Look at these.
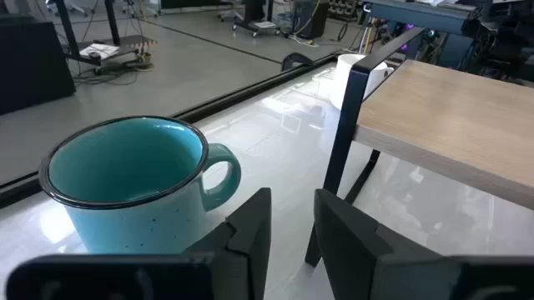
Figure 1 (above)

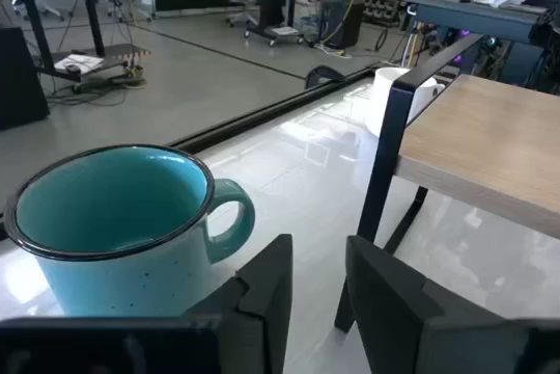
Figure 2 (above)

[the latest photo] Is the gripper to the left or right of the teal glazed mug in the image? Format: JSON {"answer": "right"}
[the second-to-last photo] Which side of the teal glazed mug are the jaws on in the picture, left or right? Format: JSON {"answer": "right"}
